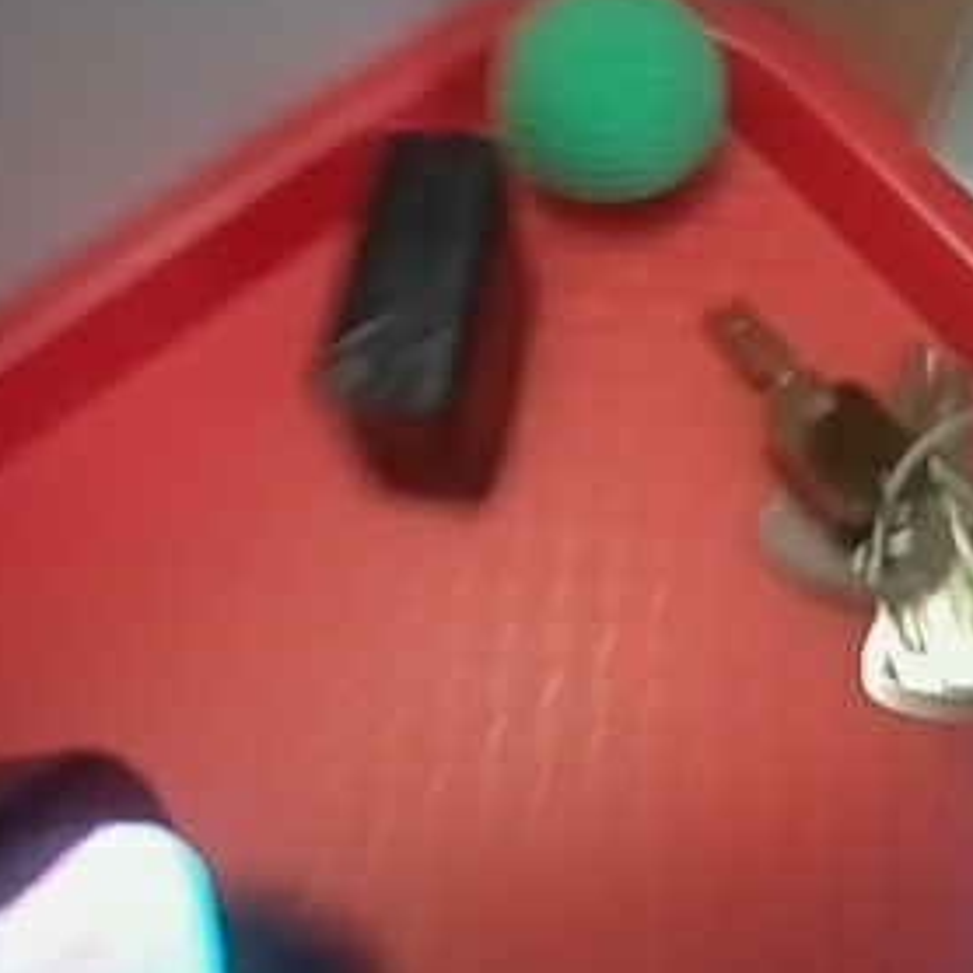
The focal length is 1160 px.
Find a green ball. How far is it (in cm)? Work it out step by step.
Pixel: (607, 68)
Edge pixels: (495, 89), (722, 89)
Size in pixels = 722 - 495 = 227 px
Actual size ≈ 3.8 cm
Depth = focal length × actual size / size in pixels = 1160 × 3.8 / 227 = 19.4 cm
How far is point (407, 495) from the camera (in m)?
0.199
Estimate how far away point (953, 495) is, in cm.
19.6
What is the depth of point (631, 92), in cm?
18.9
